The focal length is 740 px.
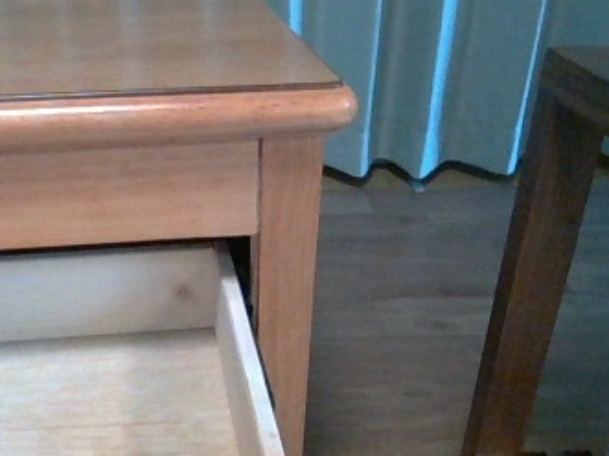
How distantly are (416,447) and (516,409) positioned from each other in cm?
15.2

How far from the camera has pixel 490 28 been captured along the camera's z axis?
5.108 feet

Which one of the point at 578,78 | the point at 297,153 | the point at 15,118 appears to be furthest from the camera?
the point at 578,78

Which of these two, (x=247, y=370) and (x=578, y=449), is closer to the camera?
(x=247, y=370)

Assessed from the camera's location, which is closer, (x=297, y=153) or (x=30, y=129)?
(x=30, y=129)

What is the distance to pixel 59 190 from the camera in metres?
0.404

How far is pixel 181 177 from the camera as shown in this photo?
416mm

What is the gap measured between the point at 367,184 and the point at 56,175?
1.222 metres

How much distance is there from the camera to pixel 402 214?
1464mm

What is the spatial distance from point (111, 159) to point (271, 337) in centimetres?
15.9

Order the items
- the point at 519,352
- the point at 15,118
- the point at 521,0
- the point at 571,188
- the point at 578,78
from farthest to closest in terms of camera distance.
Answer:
the point at 521,0 > the point at 519,352 > the point at 571,188 > the point at 578,78 > the point at 15,118

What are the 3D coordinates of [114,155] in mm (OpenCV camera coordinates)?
(-105, -40, 402)

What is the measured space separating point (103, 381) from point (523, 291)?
40.2cm

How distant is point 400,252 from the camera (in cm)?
131.7

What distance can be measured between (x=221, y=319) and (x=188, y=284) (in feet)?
0.139

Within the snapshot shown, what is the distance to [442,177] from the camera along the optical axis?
1.642 m

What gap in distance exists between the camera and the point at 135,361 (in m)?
0.488

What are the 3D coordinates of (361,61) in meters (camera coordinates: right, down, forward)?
(0.110, -0.331, 1.528)

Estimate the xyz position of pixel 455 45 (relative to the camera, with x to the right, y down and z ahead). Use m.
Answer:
(0.305, -0.372, 1.587)

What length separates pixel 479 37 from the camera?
156.5cm

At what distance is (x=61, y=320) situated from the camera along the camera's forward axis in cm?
49.6

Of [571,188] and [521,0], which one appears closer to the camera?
[571,188]

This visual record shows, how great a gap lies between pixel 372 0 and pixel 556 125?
0.928m
